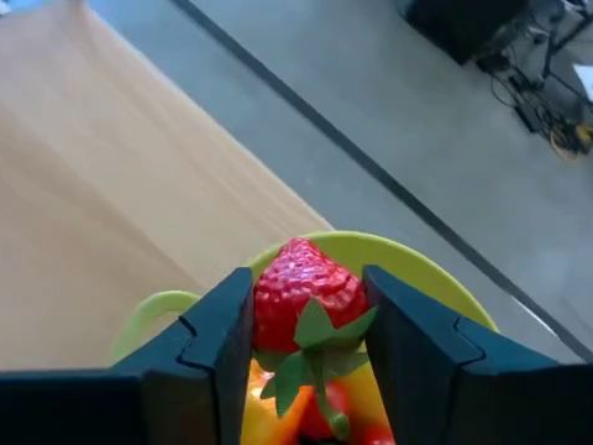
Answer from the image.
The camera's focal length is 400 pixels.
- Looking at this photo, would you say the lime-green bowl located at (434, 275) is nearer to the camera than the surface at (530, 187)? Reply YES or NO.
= YES.
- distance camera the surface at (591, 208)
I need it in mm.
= 2283
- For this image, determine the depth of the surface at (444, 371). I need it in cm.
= 6.4
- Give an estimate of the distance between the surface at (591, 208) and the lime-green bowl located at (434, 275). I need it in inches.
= 103.0
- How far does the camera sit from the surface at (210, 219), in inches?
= 9.1
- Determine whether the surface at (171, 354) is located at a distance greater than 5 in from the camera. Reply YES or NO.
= NO.
